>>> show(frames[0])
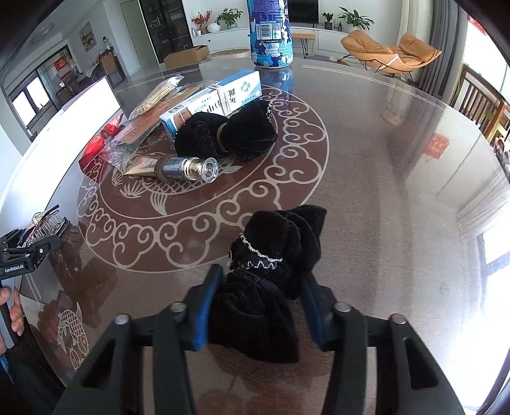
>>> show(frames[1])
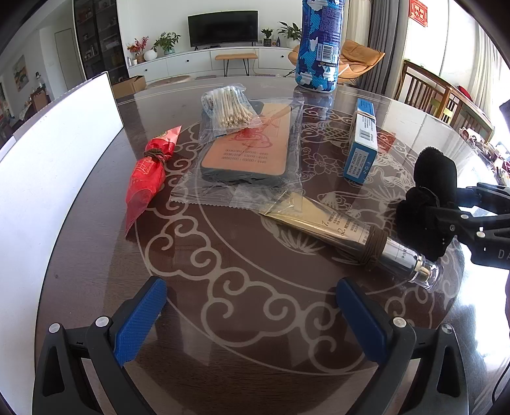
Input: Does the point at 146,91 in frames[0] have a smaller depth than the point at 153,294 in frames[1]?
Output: No
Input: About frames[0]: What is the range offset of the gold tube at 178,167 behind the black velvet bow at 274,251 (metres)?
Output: 0.055 m
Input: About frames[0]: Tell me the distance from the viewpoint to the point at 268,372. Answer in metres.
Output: 0.097 m
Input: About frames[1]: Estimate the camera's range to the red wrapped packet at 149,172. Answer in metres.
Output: 0.144 m
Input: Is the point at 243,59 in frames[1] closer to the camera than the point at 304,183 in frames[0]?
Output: No
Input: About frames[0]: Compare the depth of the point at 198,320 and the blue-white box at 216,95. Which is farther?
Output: The blue-white box at 216,95
